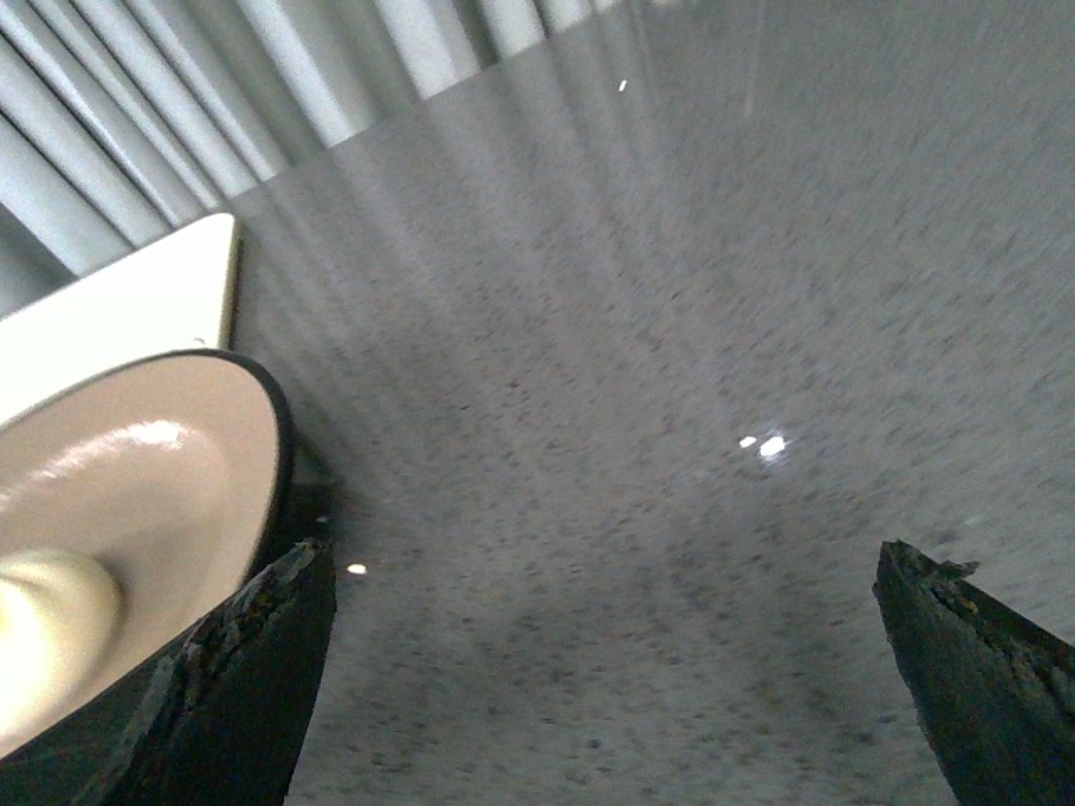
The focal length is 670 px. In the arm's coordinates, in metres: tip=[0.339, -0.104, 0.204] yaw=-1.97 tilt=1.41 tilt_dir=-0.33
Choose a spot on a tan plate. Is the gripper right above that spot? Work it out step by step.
Tan plate: pixel (152, 469)
Going straight down, the gripper lands at: (700, 778)
Error right in the image ≈ -0.195 m
Error up in the image ≈ 0.128 m
Image right, in the arm's axes = (cos(yaw), sin(yaw)) = (cos(-1.97), sin(-1.97)) = (-0.389, -0.921)
Image up, in the arm's axes = (-sin(yaw), cos(yaw)) = (0.921, -0.389)
Move = error right × image right + error up × image up = -0.195 × (-0.389, -0.921) + 0.128 × (0.921, -0.389) = (0.194, 0.130) m
New position = tip + move = (0.339, -0.104) + (0.194, 0.130) = (0.533, 0.026) m
Length of the move = √(0.194² + 0.130²) = 0.234 m
Lined up (within 0.02 m)? 0.234 ≥ 0.02, so no
